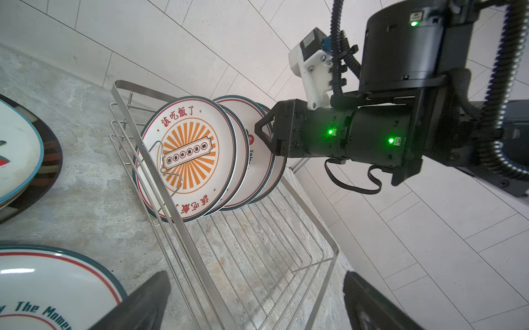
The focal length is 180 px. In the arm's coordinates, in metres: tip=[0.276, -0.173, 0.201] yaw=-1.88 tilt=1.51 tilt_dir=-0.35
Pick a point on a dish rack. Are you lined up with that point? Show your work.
Dish rack: at (250, 259)
Where the gripper would land, going straight down: below the picture
Offset right in the picture ≈ 0.138 m
Offset up in the picture ≈ 0.184 m
Picture right, in the arm's axes = (cos(yaw), sin(yaw)) = (cos(-1.88), sin(-1.88)) = (-0.304, -0.953)
Picture up, in the arm's axes = (-sin(yaw), cos(yaw)) = (0.953, -0.304)
Move = offset right · picture right + offset up · picture up = 0.138 · (-0.304, -0.953) + 0.184 · (0.953, -0.304) = (0.133, -0.187) m
Goal = tip + move = (0.276, -0.173) + (0.133, -0.187) = (0.409, -0.360) m
Length of the move = √(0.133² + (-0.187)²) = 0.229 m
Lined up (within 0.02 m)? 0.229 ≥ 0.02, so no
